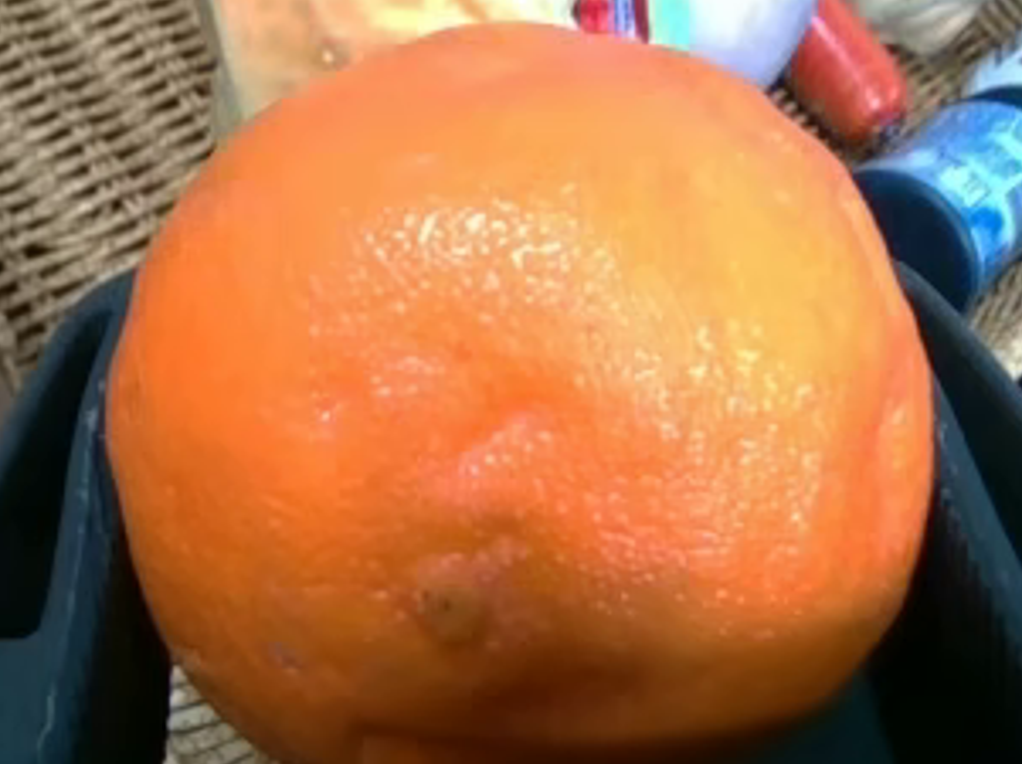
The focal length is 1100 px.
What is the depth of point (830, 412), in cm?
7.4
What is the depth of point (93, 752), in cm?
7.8
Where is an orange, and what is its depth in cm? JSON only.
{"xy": [521, 415], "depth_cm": 7.0}
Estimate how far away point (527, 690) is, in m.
0.072
